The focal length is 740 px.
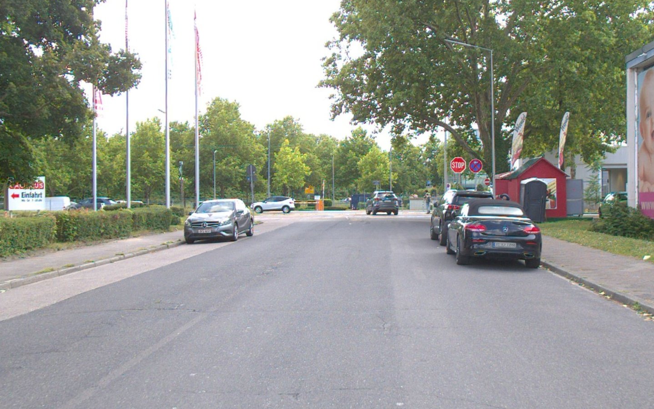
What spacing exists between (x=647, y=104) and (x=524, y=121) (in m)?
12.9

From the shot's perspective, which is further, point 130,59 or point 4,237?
point 130,59

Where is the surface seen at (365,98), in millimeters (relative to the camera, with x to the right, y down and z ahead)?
(2563, -6655, 48343)

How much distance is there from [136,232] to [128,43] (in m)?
16.1

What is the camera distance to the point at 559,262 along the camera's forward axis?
16.2m

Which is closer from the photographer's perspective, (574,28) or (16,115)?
(16,115)

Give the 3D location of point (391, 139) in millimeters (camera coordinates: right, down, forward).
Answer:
(4415, -4222, 49998)

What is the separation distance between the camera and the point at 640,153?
31.0 meters

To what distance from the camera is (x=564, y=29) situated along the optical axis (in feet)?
123

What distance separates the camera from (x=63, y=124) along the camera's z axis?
36070mm

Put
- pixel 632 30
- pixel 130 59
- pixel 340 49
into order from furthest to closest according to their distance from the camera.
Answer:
1. pixel 340 49
2. pixel 632 30
3. pixel 130 59

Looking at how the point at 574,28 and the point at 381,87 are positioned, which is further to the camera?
the point at 381,87

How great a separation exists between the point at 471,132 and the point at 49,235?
32869mm

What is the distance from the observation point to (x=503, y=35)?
4443cm

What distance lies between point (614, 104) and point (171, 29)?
954 inches

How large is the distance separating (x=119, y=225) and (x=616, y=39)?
82.7ft

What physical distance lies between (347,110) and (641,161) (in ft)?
66.0

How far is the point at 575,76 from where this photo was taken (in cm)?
3625

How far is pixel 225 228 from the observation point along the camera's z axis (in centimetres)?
2539

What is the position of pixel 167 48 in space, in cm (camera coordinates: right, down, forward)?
(-802, -753, 3736)

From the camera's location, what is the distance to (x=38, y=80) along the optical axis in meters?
31.5

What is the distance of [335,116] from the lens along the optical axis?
48.1m

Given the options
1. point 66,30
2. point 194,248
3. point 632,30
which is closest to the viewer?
point 194,248
